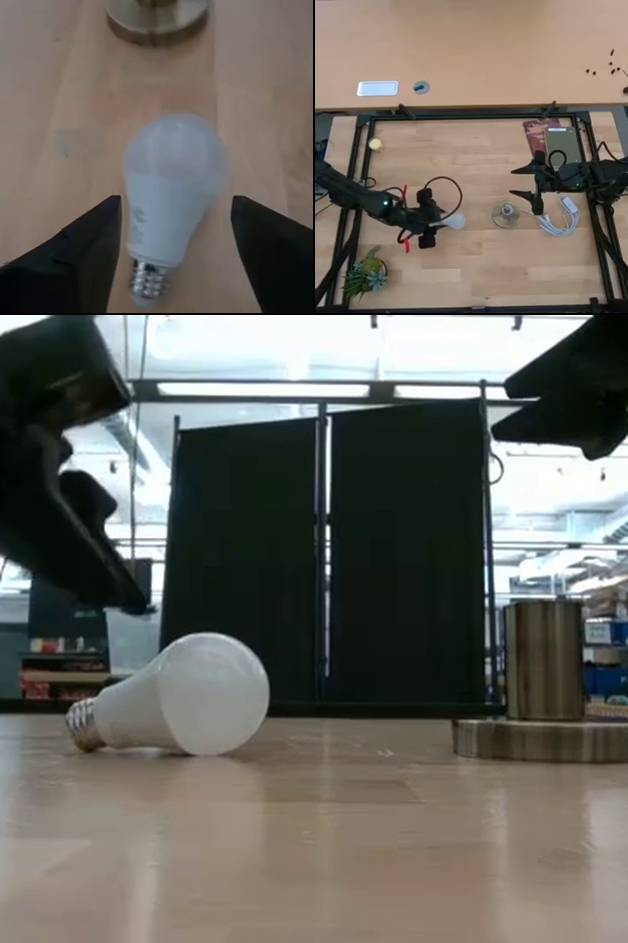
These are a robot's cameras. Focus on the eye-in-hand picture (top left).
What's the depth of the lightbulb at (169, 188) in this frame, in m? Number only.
0.150
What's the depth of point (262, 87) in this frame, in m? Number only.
0.227
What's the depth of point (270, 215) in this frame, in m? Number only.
0.086
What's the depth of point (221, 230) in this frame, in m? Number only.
0.179
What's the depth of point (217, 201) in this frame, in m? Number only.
0.188
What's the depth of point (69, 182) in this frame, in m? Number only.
0.200
